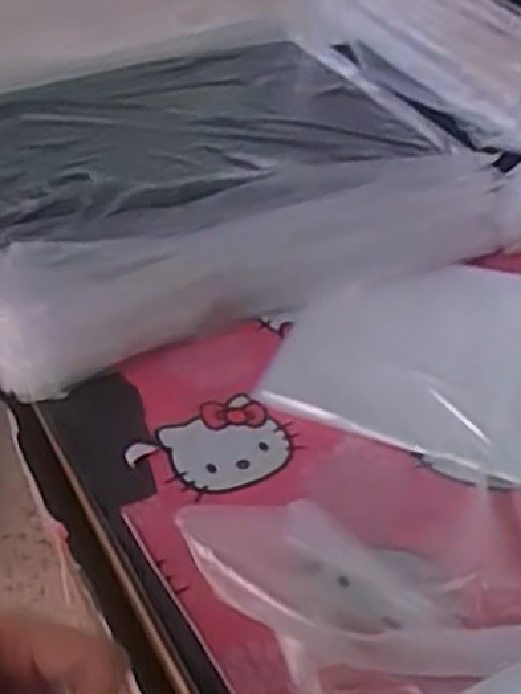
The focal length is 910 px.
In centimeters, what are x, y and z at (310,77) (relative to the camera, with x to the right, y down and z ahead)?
(4.4, -24.1, 84.5)

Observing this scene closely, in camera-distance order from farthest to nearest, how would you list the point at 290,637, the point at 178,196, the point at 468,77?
the point at 468,77 → the point at 178,196 → the point at 290,637

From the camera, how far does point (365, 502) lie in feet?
1.822

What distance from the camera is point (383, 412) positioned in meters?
0.624

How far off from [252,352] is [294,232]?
9.1 centimetres

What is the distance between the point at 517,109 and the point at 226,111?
0.232 metres

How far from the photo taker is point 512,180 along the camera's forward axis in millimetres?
739

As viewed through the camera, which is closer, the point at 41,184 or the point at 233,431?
the point at 233,431

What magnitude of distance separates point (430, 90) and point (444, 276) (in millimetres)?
204

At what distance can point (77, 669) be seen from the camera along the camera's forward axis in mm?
309

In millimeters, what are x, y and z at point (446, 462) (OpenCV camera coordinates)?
(117, 74, 582)

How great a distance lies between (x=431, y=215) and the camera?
701mm

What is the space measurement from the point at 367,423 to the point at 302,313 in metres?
0.107

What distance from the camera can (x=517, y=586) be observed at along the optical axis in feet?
1.628

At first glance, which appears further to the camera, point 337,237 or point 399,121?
point 399,121

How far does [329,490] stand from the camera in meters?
0.561

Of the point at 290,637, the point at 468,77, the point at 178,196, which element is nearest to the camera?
the point at 290,637

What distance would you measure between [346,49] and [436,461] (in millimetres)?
480

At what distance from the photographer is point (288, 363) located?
0.638m

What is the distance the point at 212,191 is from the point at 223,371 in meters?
0.123

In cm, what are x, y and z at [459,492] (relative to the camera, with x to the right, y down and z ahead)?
(12.2, 8.9, 56.4)

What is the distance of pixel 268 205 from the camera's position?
2.118 feet

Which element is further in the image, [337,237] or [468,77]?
[468,77]
